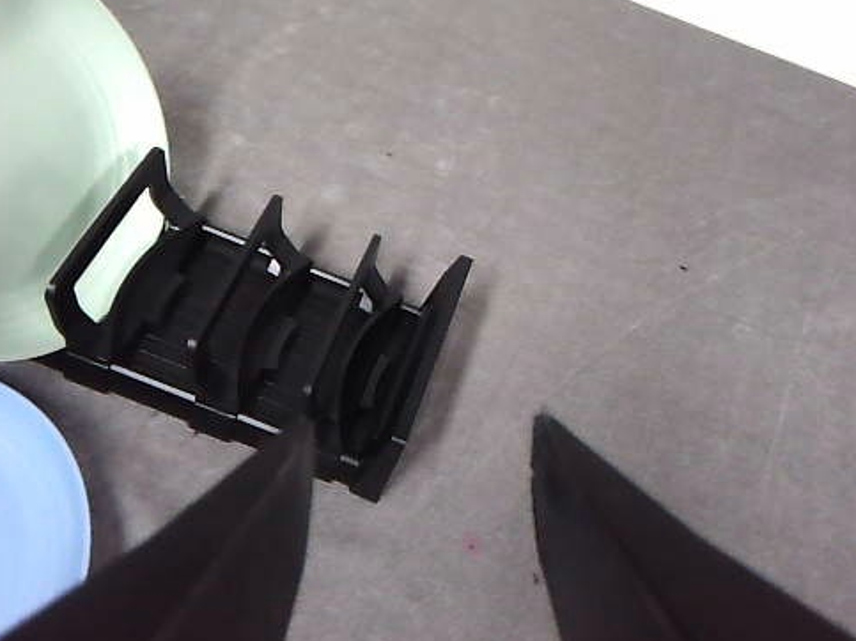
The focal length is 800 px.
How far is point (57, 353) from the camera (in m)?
0.416
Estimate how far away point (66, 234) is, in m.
0.440
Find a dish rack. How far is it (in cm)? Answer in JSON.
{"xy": [211, 351], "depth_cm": 43.3}
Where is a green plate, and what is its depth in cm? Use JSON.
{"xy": [2, 108], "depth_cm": 40.7}
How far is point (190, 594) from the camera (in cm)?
7.5
